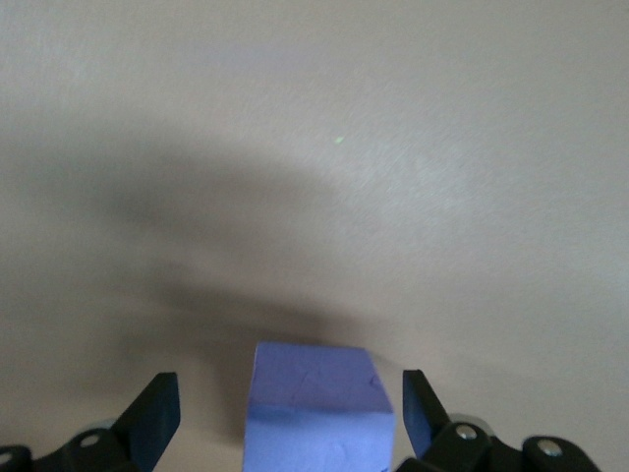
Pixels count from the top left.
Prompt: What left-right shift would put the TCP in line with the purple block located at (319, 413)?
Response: Measured left/right from the fingertips, the purple block located at (319, 413) sits 0.5 in right.

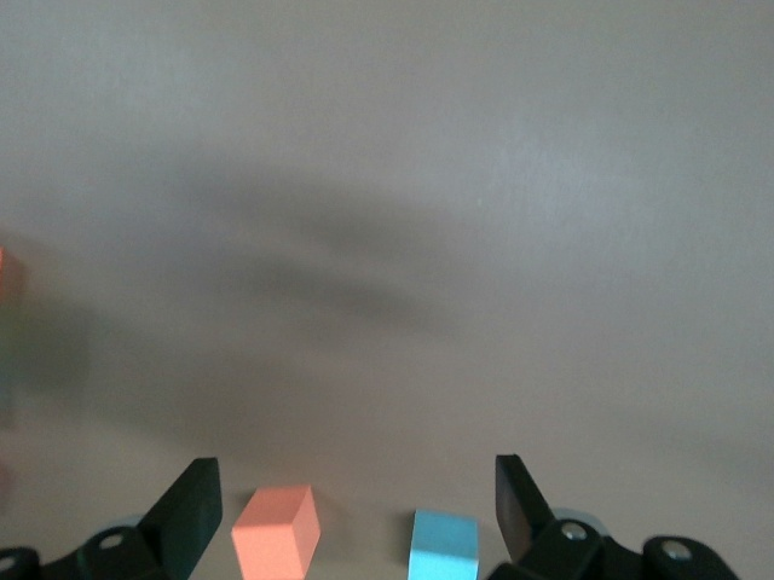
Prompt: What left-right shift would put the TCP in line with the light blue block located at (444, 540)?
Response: Measured left/right from the fingertips, the light blue block located at (444, 540) sits 2.5 in right.

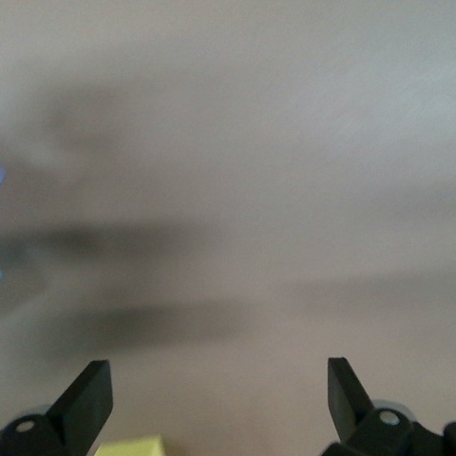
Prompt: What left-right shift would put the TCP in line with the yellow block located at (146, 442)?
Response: Measured left/right from the fingertips, the yellow block located at (146, 442) sits 3.3 in left.

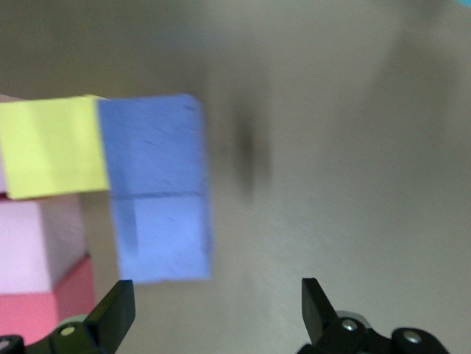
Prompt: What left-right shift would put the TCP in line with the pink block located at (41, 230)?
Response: Measured left/right from the fingertips, the pink block located at (41, 230) sits 4.6 in left.

